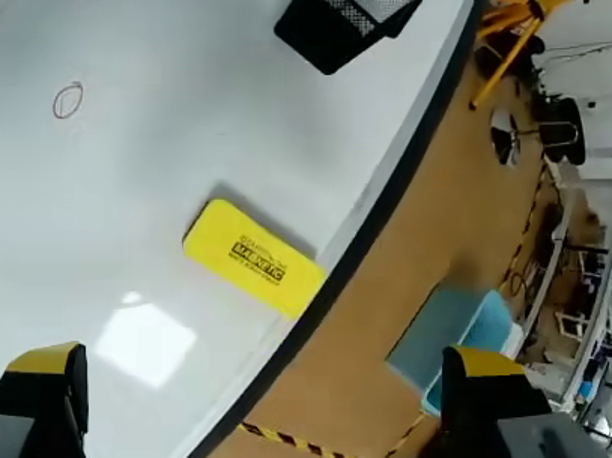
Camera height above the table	0.253 meters
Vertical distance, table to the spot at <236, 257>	0.025 meters
